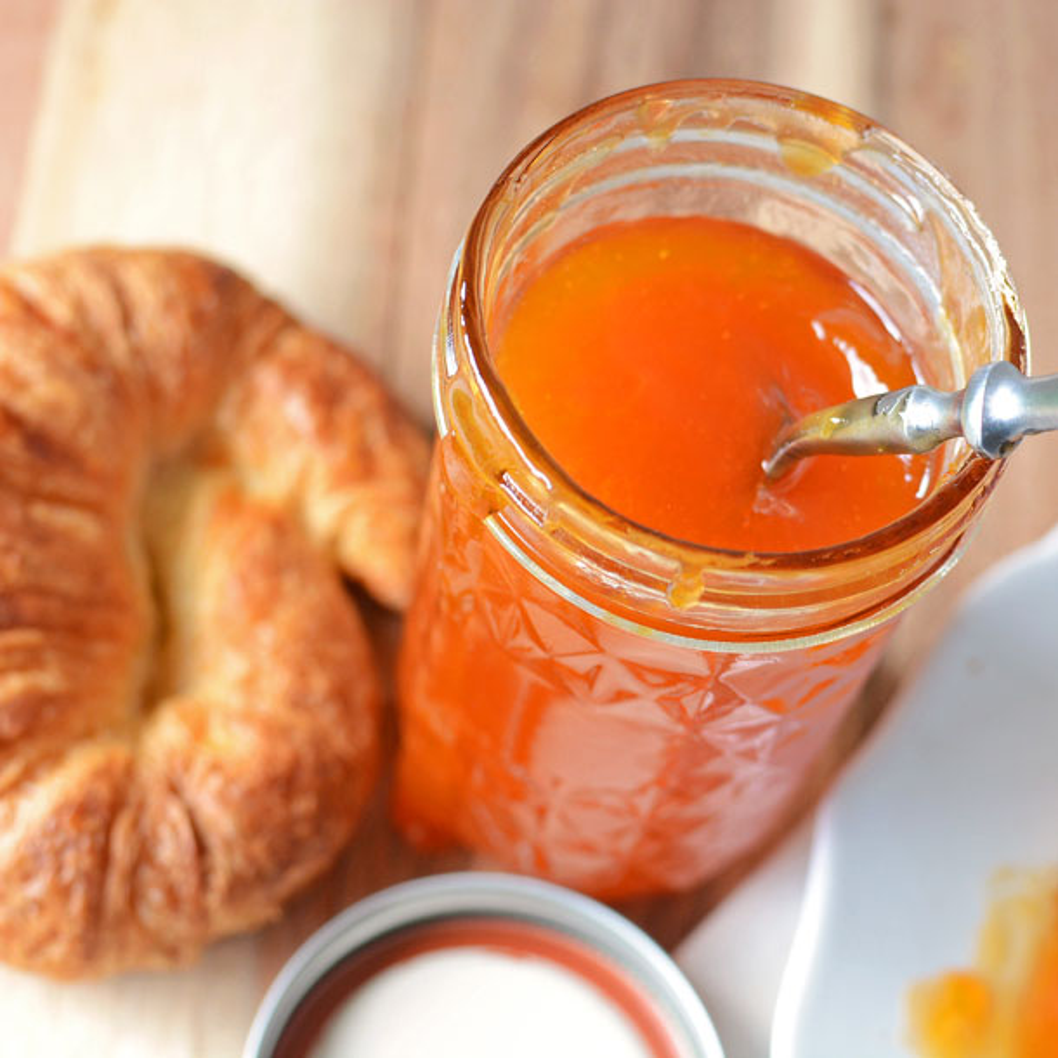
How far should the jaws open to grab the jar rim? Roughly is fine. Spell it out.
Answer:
Seven centimetres.
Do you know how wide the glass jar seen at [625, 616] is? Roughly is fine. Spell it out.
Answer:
Seven centimetres.
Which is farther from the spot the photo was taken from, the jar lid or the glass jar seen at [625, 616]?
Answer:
The jar lid.
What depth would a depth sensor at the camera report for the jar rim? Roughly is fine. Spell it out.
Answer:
Thirty centimetres.
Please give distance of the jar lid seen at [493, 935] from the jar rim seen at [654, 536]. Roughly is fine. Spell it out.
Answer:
Ten centimetres.
